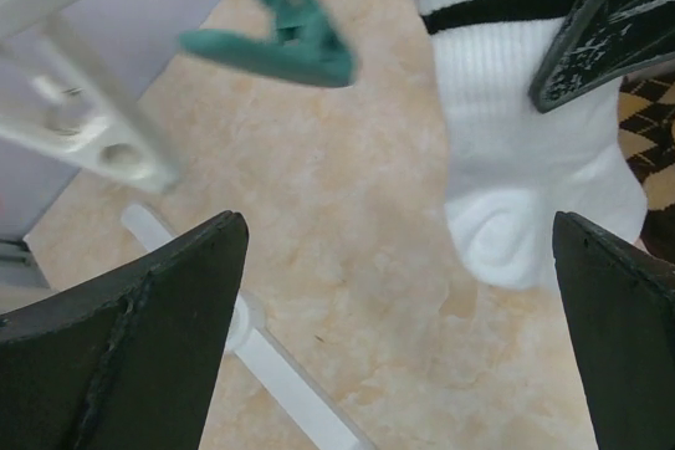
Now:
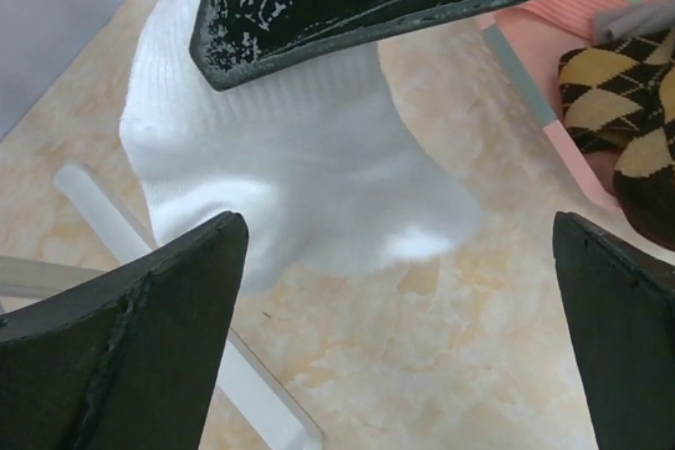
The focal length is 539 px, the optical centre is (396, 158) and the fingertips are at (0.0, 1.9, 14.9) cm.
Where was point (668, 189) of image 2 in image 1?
out of view
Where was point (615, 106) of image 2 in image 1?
[633, 143]
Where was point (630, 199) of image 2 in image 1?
[649, 230]
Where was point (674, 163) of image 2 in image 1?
out of view
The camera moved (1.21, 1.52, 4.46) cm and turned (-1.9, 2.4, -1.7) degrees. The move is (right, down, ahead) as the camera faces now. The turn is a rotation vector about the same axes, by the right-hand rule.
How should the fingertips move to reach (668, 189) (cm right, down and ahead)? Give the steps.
Same point in image 1: out of view, so can't triangulate
Depth: about 28.8 cm
Right of the camera = (x - centre x) * depth / focal length = (668 - 396) * 28.8 / 539 = 14.5 cm
Down from the camera = (y - centre y) * depth / focal length = (189 - 158) * 28.8 / 539 = 1.7 cm
Offset = (right, down, depth) - fingertips = (14.5, 1.7, 28.8) - (0.0, 1.9, 14.9) = (14.5, -0.2, 13.9) cm
Between the fingers? no
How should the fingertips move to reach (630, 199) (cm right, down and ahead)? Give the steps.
Same point in image 1: (649, 230)
Lens distortion: small
Corrected for the turn = (649, 230) rotated by (1.9, -2.4, 1.7) degrees = (619, 218)
Disparity in y = 218 - 199 = 19 px
Pixels from centre = 218 - 158 = 60 px
Depth = (focal length * move down - pixels from centre * move ahead) / disparity = (539 * 1.52 - 60 * 4.46) / 19 = (819.28 - 267.6) / 19 = 551.68 / 19 = 29.0 cm
Right of the camera = (x - centre x) * depth / focal length = (630 - 396) * 29.0 / 539 = 12.6 cm
Down from the camera = (y - centre y) * depth / focal length = (199 - 158) * 29.0 / 539 = 2.2 cm
Offset = (right, down, depth) - fingertips = (12.6, 2.2, 29.0) - (0.0, 1.9, 14.9) = (12.6, 0.3, 14.1) cm
Between the fingers? no
